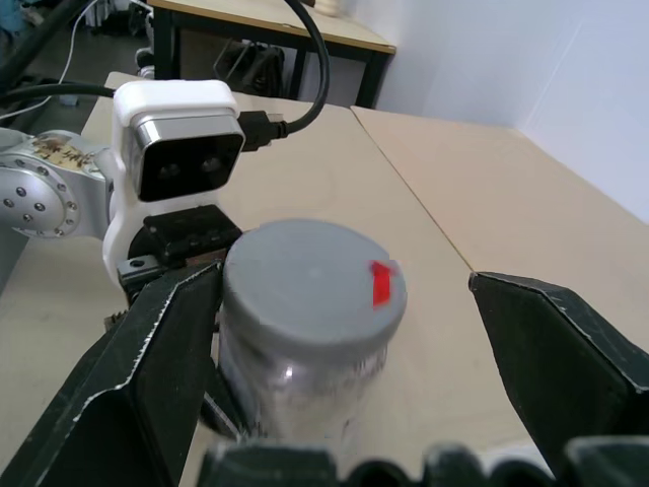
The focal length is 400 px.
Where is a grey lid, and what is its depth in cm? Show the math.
Pixel: (305, 280)
Edges: (224, 287), (406, 294)
Apparent size = sqrt((406 - 224)**2 + (294 - 287)**2) = 182 px
Real size ~ 4.9 cm
Depth = focal length * real size / apparent size = 400 * 4.9 / 182 = 10.8 cm
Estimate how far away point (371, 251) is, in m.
0.12
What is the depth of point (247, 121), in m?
0.19
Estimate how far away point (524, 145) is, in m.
0.82
